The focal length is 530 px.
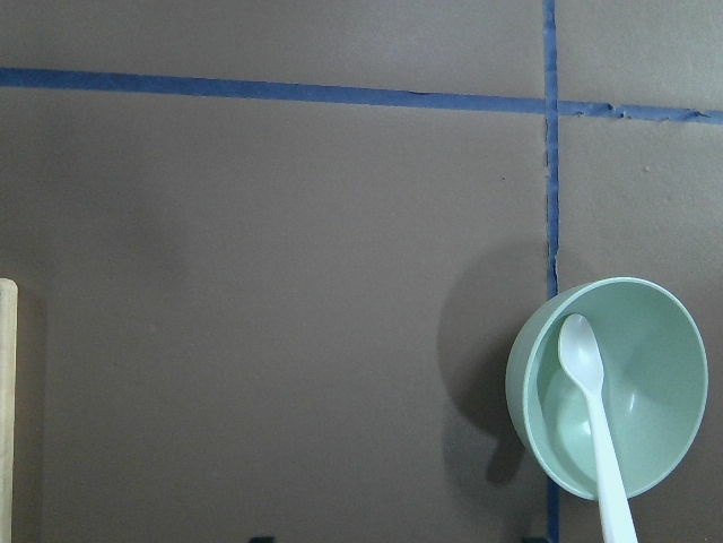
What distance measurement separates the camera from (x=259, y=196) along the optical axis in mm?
307

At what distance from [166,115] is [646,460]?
14.24 inches

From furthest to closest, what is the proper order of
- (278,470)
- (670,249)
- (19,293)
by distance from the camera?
(670,249) → (278,470) → (19,293)

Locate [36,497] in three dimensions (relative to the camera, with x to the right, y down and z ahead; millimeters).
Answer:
(-175, 119, 280)

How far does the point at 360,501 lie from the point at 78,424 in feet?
0.561

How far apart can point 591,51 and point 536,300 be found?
0.583ft

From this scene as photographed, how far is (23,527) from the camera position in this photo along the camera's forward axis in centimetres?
27.9

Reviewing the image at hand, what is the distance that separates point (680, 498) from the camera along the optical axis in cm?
39.8

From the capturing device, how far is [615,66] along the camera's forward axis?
37.1 cm

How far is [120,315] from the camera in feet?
0.949

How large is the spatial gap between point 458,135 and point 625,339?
179 millimetres

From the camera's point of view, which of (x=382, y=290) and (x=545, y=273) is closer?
(x=382, y=290)

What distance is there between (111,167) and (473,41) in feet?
0.772

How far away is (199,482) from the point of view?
30.3cm

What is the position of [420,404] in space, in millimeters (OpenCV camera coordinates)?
(38, 84, 339)

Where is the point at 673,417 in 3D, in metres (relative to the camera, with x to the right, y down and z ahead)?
(0.203, 0.093, 0.341)

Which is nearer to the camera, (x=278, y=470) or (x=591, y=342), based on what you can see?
(x=278, y=470)

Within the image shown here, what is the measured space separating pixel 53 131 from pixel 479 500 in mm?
340

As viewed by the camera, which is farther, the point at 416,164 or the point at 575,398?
the point at 575,398

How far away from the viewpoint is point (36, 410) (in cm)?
27.9

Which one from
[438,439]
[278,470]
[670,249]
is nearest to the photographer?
[278,470]

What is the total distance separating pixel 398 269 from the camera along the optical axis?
0.332 m

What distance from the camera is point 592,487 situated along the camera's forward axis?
32.4cm
